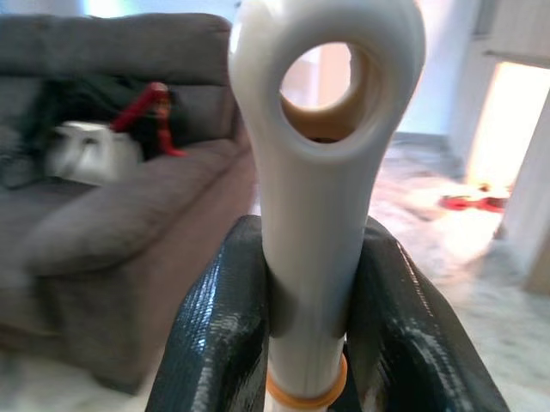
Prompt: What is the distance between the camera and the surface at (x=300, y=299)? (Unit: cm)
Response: 7.3 cm

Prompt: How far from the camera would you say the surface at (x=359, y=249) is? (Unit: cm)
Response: 7.2 cm

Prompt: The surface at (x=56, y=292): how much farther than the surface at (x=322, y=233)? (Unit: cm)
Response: 72.0 cm

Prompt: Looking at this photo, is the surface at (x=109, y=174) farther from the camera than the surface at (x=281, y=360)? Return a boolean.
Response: true

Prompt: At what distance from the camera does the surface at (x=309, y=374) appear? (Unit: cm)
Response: 8.9 cm

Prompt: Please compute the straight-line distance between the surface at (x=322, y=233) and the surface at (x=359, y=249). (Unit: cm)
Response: 1.3 cm

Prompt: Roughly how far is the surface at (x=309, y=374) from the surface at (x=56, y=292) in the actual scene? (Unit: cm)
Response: 87.4 cm

